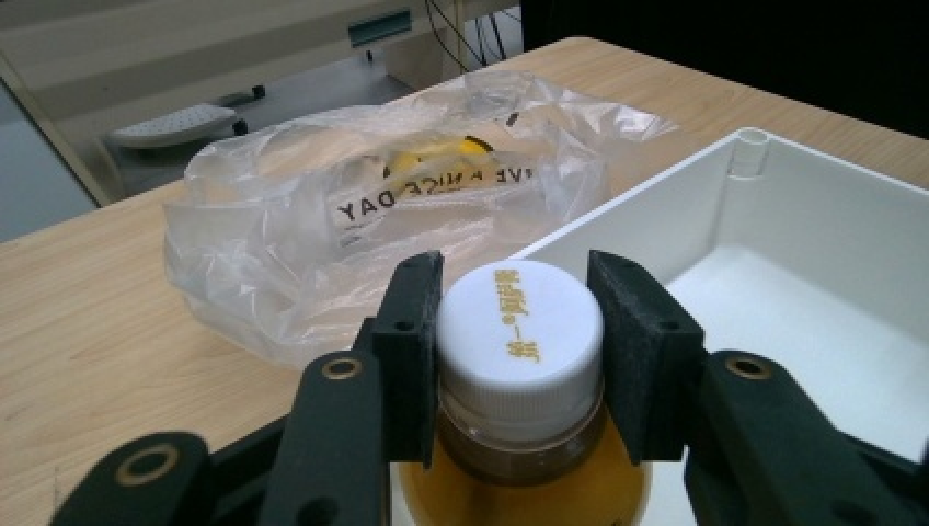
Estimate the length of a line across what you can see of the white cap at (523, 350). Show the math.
True size ≈ 2.7 cm
Edge pixels: (439, 350), (599, 350)
Size in the image = 599 − 439 = 160 px
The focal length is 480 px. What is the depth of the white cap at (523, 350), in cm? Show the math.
Distance = focal length × true size / size in the image = 480 × 2.7 / 160 = 8.1 cm
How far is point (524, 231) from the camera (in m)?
0.223
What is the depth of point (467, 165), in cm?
37.6
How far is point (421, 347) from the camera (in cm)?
7.2
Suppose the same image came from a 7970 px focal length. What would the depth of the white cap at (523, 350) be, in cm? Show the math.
Distance = focal length × true size / size in the image = 7970 × 2.7 / 160 = 134.5 cm
